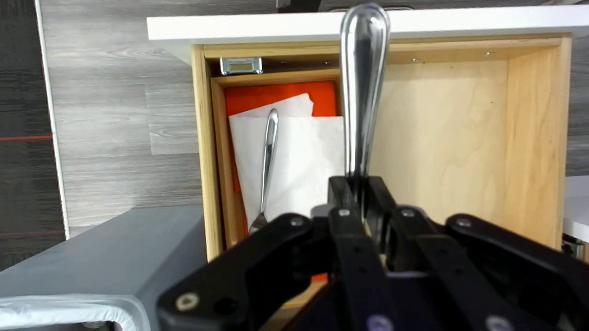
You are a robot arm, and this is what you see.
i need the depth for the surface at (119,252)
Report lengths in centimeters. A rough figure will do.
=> 69
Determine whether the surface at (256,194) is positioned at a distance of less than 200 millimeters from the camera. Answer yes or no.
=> No.
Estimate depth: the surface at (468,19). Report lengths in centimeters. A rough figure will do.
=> 31
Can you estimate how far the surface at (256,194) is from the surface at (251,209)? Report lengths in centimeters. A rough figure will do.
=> 2
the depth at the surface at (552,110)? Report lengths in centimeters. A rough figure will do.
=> 36
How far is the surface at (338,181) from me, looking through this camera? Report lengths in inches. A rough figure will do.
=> 6
